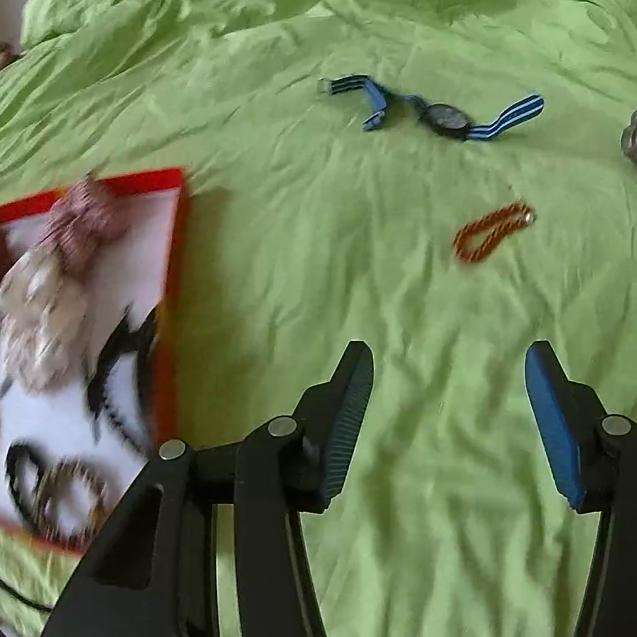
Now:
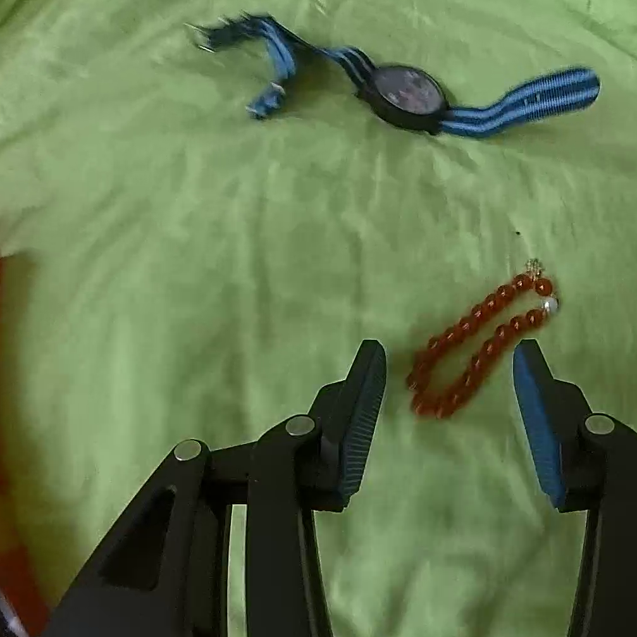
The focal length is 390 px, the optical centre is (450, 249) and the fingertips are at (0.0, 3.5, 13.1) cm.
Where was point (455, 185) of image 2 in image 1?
[475, 162]
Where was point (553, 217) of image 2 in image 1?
[531, 179]
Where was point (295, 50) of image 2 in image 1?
[385, 94]
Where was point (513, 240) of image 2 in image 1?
[508, 190]
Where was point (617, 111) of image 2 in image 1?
[578, 122]
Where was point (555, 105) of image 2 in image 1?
[524, 116]
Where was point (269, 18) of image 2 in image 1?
[365, 77]
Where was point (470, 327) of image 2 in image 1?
[484, 223]
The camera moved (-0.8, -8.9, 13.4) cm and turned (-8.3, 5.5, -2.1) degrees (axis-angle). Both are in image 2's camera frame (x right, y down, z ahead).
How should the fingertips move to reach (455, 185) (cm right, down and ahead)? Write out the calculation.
Same point in image 1: (475, 162)
Lens distortion: small
Without the rotation = (475, 162) rotated by (8.3, -5.5, 2.1) degrees = (442, 101)
Shift in y = 101 − 185 = -84 px
Pixels from centre = 101 − 249 = -148 px
Depth = (focal length × move down − pixels from centre × move ahead) ÷ shift = (390 × (-8.9) − (-148) × 13.4) ÷ (-84) = (-3471 − (-1983.2)) ÷ (-84) = -1487.8 ÷ (-84) = 17.7 cm
Right of the camera = (x − centre x) × depth ÷ focal length = (455 − 450) × 17.7 ÷ 390 = 0.2 cm
Down from the camera = (y − centre y) × depth ÷ focal length = (185 − 249) × 17.7 ÷ 390 = -2.9 cm
From the fingertips = (right, down, depth) − fingertips = (0.2, -2.9, 17.7) − (0.0, 3.5, 13.1) = (0.2, -6.4, 4.6) cm
Between the fingers? no
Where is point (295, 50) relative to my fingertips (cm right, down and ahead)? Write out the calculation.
Same point in image 1: (385, 94)
Lens distortion: too large to triangulate
Depth by eye ≈ 15.7 cm
Right of the camera ≈ -7.4 cm
Down from the camera ≈ -9.5 cm
From the fingertips = (right, down, depth) − fingertips = (-7.4, -9.5, 15.7) − (0.0, 3.5, 13.1) = (-7.4, -13.0, 2.6) cm
Between the fingers? no
